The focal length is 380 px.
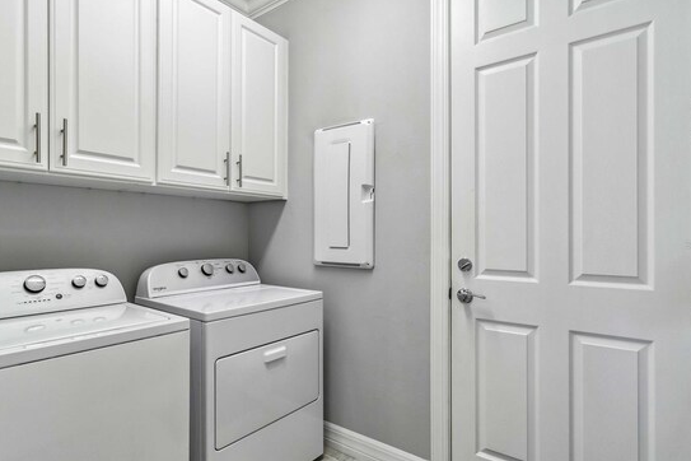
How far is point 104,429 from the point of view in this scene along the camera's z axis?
1115 millimetres

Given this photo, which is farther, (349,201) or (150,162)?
(349,201)

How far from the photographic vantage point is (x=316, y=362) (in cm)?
191

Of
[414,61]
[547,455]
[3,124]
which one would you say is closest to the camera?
[3,124]

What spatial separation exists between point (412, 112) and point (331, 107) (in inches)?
19.4

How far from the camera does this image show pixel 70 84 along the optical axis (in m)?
1.37

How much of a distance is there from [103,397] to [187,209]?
122 centimetres

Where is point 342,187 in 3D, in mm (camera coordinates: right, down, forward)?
(-17, -222, 2018)

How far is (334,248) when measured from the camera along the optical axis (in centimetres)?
205

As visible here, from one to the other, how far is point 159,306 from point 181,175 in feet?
1.98

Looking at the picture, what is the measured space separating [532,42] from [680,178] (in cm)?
72

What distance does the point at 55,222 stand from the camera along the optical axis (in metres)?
1.62

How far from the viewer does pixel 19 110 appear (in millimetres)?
1248

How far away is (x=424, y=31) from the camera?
1.82m

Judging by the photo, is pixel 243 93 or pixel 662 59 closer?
pixel 662 59

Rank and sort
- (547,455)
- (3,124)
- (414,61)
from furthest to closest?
(414,61)
(547,455)
(3,124)

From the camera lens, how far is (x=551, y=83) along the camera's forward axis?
1.53m

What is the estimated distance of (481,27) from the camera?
66.2 inches

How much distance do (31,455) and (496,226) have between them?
1.74 metres

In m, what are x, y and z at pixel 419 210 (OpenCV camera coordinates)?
(0.34, -0.09, 1.81)

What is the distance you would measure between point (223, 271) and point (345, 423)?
107 centimetres

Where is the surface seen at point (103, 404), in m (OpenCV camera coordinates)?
(-0.75, 0.54, 1.12)

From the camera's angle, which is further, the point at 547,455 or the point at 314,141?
the point at 314,141
